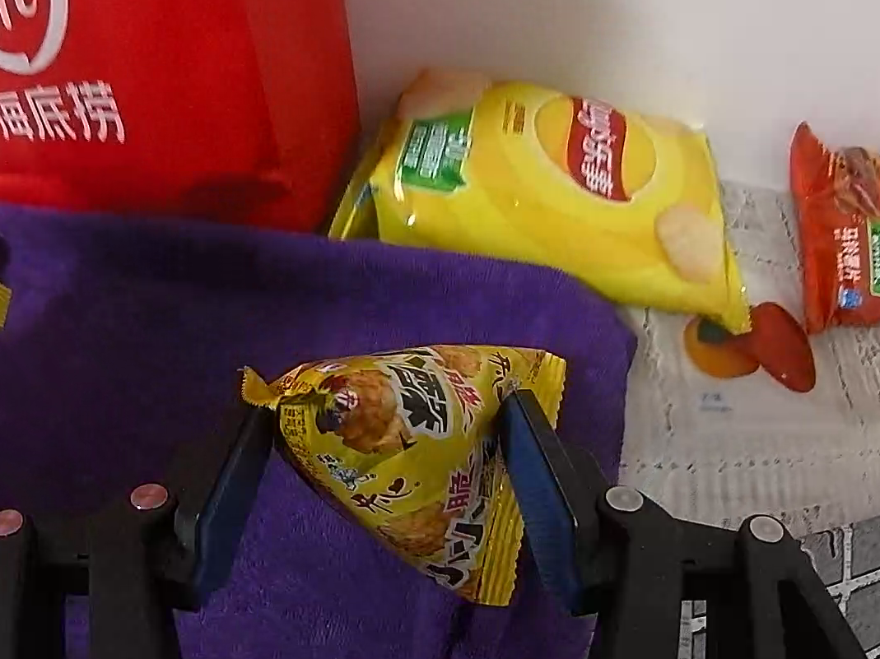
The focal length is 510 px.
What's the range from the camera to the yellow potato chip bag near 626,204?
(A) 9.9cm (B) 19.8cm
(B) 19.8cm
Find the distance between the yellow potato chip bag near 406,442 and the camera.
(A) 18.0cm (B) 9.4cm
(B) 9.4cm
